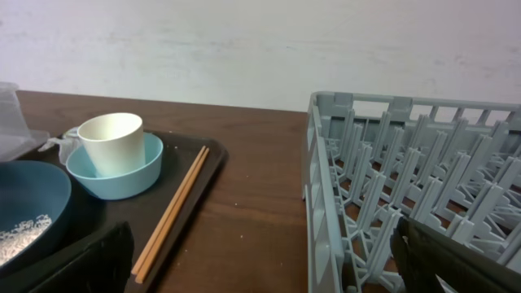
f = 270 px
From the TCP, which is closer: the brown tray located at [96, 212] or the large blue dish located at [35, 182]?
brown tray

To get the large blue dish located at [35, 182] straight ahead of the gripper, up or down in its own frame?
down

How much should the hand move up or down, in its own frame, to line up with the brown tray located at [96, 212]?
13.8 cm down

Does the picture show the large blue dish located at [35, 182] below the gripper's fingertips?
no

